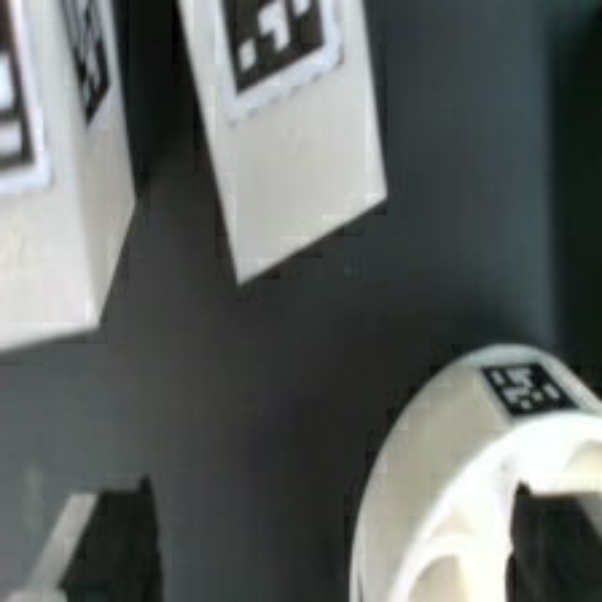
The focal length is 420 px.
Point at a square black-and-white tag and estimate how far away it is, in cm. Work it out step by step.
Position in the image: (267, 52)
Endpoints: (220, 61), (338, 51)
Size in pixels = √((338 − 220)² + (61 − 51)²) = 118 px
Real size ≈ 2.5 cm
Depth = focal length × real size ÷ size in pixels = 420 × 2.5 ÷ 118 = 8.9 cm
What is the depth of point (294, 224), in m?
0.095
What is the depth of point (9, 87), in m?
0.087
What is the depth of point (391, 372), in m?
0.140
